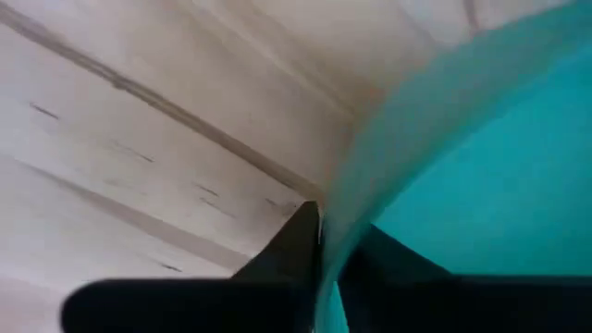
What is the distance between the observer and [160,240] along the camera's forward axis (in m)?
0.12

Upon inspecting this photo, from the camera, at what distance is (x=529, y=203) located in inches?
4.88

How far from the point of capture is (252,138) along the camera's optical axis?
0.341ft

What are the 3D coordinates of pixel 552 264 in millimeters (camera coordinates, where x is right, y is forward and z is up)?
(120, 139, -45)

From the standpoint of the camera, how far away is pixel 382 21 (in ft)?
0.32

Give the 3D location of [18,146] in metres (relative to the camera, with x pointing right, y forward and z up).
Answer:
(-0.088, 0.094, 0.007)

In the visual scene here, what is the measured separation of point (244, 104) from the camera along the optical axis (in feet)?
0.33

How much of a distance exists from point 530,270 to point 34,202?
207 mm

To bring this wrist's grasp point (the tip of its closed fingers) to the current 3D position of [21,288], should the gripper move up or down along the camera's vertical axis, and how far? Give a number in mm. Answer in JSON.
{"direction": "down", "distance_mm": 27}

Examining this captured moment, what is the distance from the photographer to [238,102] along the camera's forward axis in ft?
0.32

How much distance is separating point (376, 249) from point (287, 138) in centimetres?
5.2

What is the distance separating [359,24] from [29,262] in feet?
0.48

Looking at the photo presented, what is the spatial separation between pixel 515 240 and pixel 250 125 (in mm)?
126

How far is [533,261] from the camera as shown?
0.452 ft

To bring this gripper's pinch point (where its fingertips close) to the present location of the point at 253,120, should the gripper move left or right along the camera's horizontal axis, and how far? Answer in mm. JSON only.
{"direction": "left", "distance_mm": 25}

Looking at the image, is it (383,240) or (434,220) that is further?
(434,220)

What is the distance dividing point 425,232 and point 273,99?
0.271 feet

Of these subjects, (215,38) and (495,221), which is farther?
(495,221)

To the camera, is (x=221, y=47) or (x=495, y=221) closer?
(x=221, y=47)

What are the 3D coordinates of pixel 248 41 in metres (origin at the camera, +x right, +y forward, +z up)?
(-0.015, 0.092, 0.039)

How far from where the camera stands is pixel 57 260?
0.11 metres

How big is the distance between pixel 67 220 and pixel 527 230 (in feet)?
0.61

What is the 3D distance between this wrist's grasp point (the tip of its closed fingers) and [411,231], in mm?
39

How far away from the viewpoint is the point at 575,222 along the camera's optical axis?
130 mm

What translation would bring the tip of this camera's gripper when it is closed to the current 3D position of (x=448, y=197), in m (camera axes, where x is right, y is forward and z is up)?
(0.049, 0.009, 0.007)
